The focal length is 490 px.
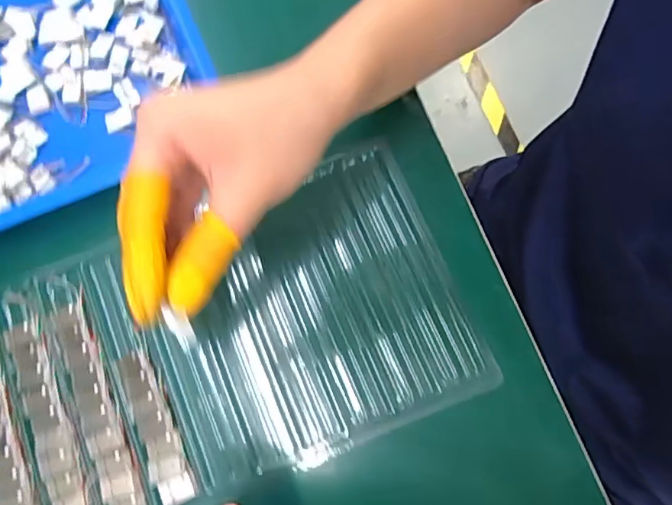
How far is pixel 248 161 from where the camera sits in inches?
7.92

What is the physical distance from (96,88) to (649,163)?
31.6 cm

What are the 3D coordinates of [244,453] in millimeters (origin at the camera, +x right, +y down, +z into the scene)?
(-51, 111, 271)

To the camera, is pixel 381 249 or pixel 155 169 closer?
pixel 155 169

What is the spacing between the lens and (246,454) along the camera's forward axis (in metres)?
0.271

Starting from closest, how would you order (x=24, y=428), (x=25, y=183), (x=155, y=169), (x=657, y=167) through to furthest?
(x=155, y=169) → (x=657, y=167) → (x=24, y=428) → (x=25, y=183)

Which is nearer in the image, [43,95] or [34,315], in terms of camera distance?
[34,315]

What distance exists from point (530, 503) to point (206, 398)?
193 millimetres

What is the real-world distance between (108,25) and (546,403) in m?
0.367

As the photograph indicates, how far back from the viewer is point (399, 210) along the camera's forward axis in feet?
1.032

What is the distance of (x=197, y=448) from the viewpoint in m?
0.267

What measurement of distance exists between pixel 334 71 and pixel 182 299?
120mm

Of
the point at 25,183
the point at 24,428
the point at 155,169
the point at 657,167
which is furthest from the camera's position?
the point at 25,183

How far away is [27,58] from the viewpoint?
1.023 feet

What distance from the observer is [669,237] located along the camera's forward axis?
24.1 cm

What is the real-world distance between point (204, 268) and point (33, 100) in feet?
0.678

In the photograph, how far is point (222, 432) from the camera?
274 millimetres

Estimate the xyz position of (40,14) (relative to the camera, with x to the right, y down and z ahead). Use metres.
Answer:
(-0.202, -0.163, 0.317)

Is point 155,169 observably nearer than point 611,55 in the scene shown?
Yes

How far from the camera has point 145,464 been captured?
265mm

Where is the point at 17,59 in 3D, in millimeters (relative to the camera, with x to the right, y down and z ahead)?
(-214, -130, 310)

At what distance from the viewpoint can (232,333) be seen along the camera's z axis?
291 mm

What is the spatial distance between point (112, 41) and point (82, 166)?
8.9 centimetres
